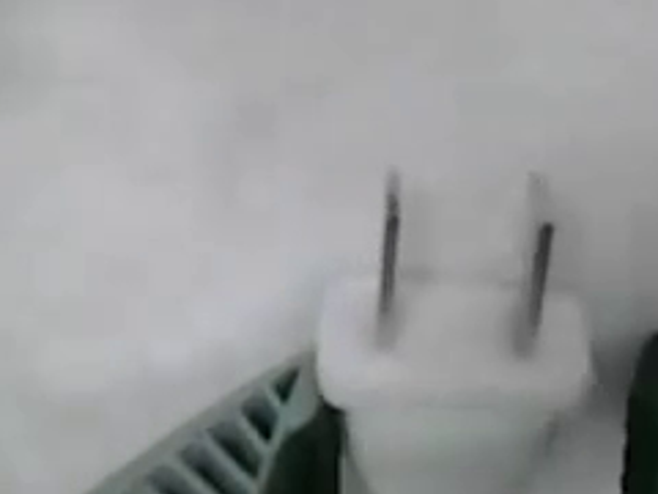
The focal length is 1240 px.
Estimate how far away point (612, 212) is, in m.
0.114
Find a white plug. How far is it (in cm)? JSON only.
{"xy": [451, 377], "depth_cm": 11.1}
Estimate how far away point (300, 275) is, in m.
0.116
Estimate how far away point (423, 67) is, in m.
0.106
